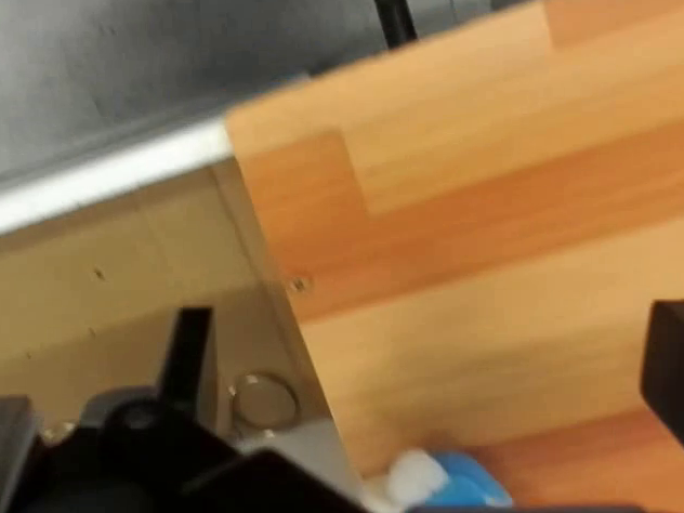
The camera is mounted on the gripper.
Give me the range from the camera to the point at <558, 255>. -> I'd say 22.9 centimeters.
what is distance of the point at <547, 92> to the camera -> The depth is 21.8 centimeters.
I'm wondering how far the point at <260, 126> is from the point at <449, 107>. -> Around 5.5 centimeters.
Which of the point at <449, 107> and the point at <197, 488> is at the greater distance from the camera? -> The point at <449, 107> is further.
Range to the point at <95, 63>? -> Looks like 87.1 centimeters.
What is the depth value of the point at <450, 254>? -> That's 23.3 centimeters.
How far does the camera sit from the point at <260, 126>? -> 23.1 centimeters, roughly.
